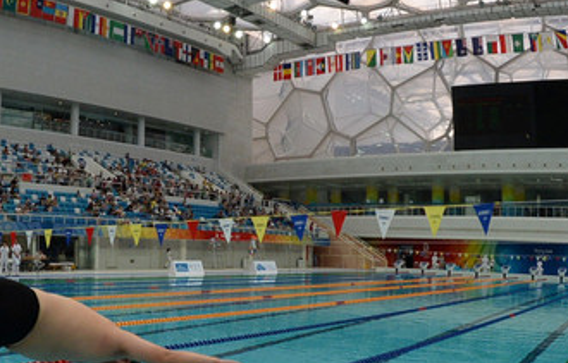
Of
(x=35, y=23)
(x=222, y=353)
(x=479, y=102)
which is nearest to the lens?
(x=222, y=353)

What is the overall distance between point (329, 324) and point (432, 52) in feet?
73.8

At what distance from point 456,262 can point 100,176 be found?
710 inches

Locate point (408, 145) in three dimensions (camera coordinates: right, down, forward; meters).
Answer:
(6.45, -1.77, 37.46)

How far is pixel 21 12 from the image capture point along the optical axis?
26185 mm

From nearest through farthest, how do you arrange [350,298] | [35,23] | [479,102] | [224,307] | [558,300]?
[224,307], [350,298], [558,300], [35,23], [479,102]

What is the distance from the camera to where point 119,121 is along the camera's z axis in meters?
32.2

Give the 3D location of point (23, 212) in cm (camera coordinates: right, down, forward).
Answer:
(-822, 96, 2017)

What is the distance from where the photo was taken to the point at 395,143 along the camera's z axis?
124 ft

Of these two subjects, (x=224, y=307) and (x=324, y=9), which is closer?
(x=224, y=307)

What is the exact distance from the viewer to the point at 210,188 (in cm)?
3139

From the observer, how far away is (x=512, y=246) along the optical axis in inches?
1322

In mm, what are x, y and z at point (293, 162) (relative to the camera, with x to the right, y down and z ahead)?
(346, -907, 36569)

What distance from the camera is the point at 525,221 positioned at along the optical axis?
104ft

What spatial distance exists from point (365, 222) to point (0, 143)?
57.8 feet

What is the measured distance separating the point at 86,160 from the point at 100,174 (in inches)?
47.5

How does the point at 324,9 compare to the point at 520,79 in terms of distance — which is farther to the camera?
the point at 520,79

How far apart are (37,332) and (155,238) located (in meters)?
21.3

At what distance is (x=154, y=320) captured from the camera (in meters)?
9.35

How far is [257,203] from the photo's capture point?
33.0 metres

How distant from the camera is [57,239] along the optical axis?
2120 centimetres

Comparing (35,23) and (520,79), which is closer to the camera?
(35,23)

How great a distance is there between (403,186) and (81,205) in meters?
19.5
